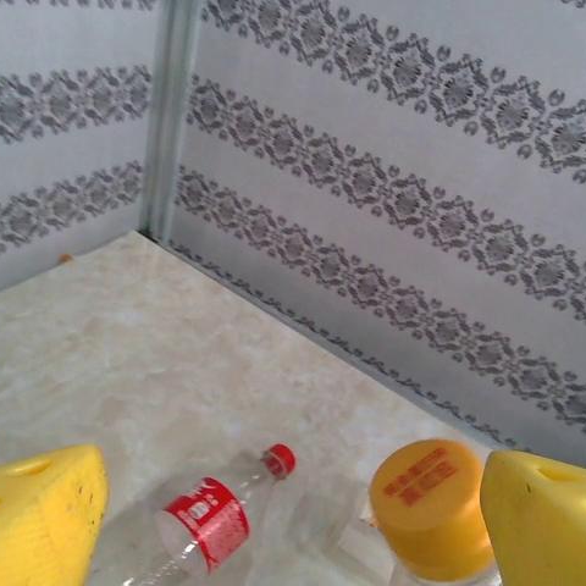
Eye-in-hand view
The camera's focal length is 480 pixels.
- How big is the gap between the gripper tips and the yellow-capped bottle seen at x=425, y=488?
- roughly 0.040 m
